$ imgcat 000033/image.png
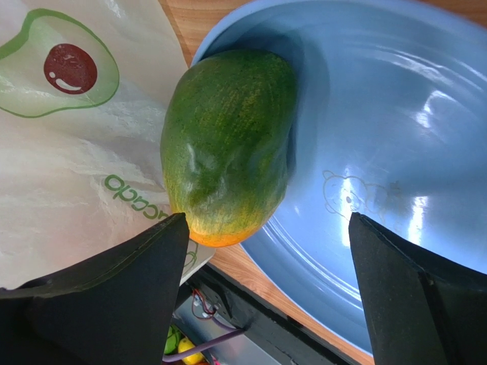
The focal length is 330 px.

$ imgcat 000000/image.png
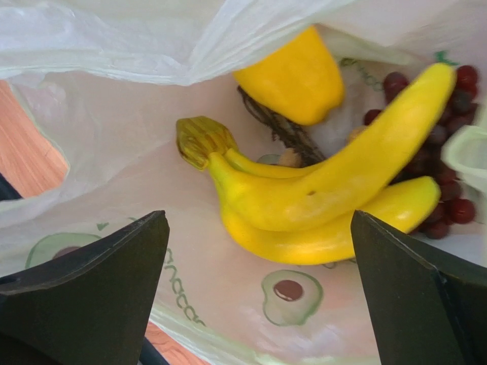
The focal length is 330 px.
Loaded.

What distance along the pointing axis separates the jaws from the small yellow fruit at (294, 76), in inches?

5.2

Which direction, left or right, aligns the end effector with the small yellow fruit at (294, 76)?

right

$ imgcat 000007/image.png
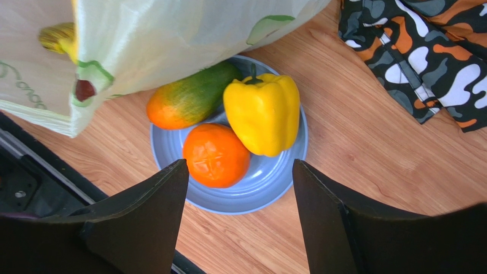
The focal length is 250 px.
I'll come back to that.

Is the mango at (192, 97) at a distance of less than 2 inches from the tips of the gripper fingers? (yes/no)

No.

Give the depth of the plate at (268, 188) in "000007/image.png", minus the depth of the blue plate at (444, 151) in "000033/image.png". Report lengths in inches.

8.0

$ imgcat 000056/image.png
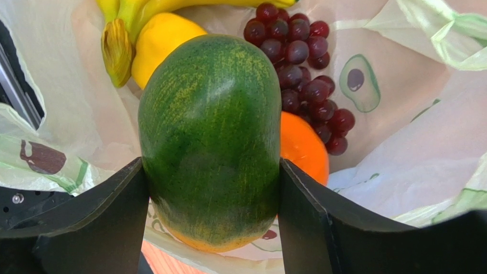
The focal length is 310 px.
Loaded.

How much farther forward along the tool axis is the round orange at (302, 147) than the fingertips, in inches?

1.4

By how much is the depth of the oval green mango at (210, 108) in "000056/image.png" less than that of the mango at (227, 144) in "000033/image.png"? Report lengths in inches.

1.0

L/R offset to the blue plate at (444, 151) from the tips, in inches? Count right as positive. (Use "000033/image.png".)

+2.5

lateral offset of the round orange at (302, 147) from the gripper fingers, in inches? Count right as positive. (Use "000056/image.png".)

+2.4

